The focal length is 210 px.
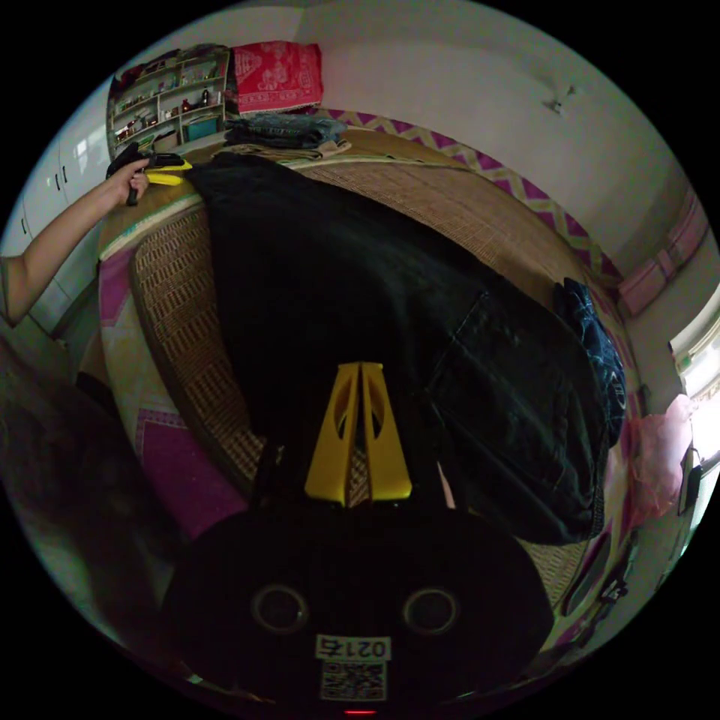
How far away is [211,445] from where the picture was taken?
15.4 cm

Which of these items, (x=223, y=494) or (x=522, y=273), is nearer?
(x=223, y=494)

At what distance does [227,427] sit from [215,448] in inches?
0.89

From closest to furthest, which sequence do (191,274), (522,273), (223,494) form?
(223,494) < (191,274) < (522,273)

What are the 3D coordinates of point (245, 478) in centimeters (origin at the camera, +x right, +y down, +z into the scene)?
(-9.6, 9.5, 14.8)

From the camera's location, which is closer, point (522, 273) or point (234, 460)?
point (234, 460)

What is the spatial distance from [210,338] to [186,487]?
151 mm

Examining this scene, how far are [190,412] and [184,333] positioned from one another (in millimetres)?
90

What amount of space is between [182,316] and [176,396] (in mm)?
95

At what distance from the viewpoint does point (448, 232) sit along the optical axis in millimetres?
410

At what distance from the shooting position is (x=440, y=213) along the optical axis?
0.46 metres

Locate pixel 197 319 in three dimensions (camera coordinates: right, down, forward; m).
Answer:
(-0.183, -0.050, 0.195)

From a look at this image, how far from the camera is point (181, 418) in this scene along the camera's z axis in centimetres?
15.9

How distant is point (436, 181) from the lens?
0.63 m

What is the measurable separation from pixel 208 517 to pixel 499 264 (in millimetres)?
654

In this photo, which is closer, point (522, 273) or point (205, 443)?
point (205, 443)

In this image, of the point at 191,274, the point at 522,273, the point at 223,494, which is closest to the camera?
the point at 223,494

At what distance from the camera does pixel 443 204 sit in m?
0.51

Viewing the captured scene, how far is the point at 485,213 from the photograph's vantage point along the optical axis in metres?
0.58

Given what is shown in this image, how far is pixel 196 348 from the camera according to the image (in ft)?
0.60

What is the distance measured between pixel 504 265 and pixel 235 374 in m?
0.57

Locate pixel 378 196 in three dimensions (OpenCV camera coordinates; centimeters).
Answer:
(4.8, -42.1, 43.1)

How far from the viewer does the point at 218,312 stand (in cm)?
19.8
